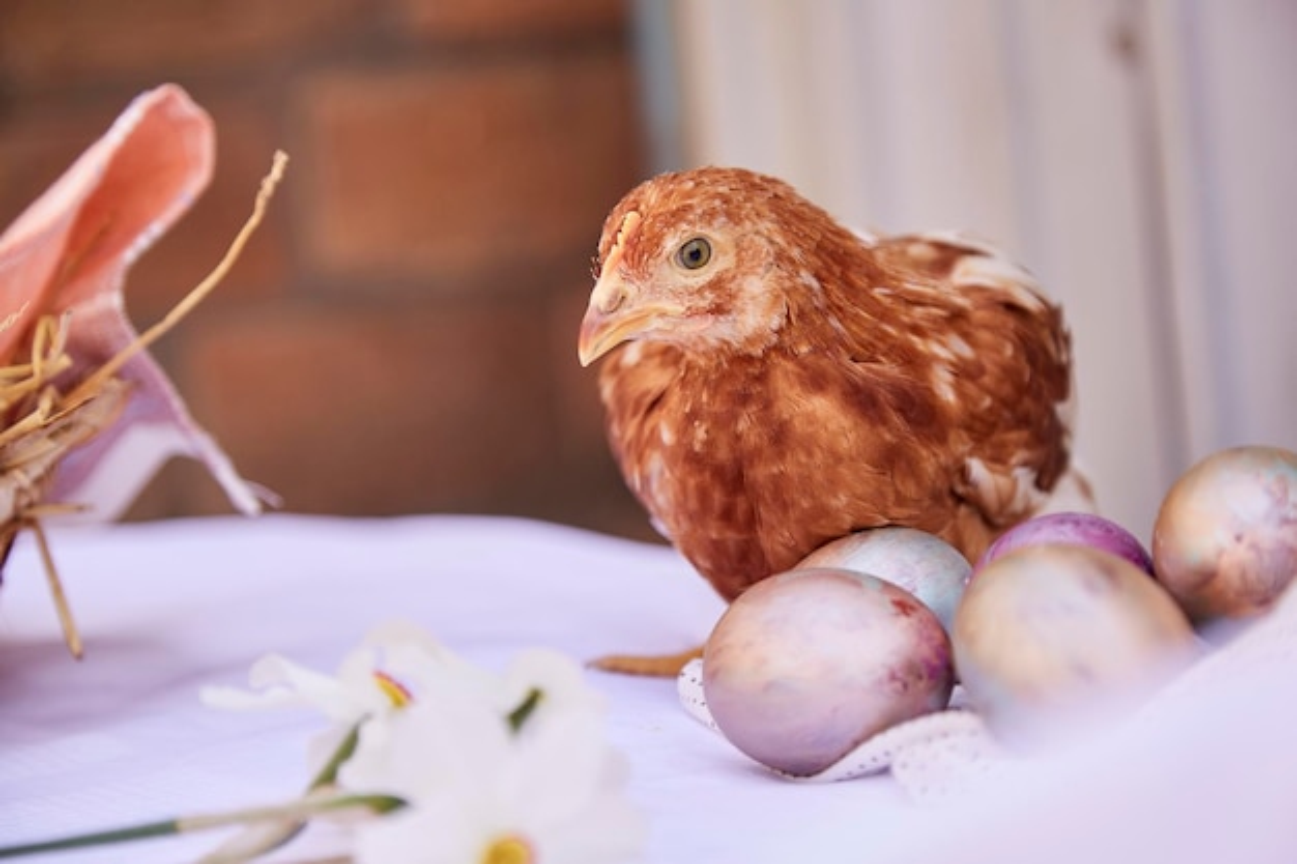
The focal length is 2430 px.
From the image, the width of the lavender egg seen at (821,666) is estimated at 4 cm.
